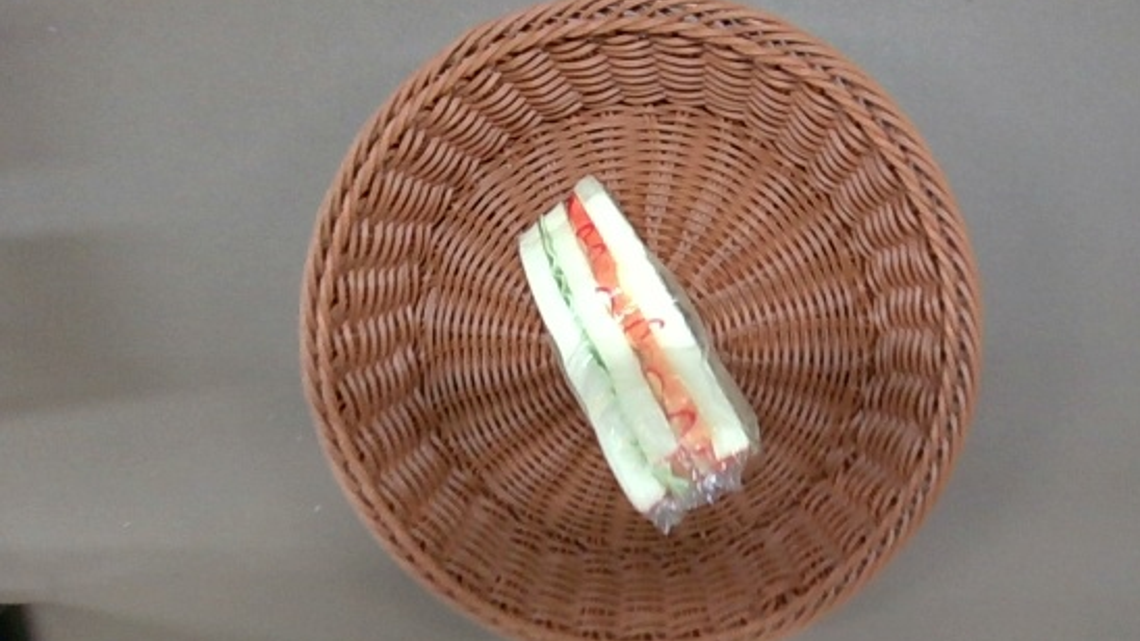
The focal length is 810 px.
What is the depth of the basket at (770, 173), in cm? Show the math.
True span: about 28.7 cm
Opposite edges: (302, 326), (978, 326)
Span in pixels = 978 - 302 = 676 px
Depth = focal length * true span / span in pixels = 810 * 28.7 / 676 = 34.4 cm
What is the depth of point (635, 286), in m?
0.31
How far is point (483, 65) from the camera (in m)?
0.32
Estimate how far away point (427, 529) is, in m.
0.38
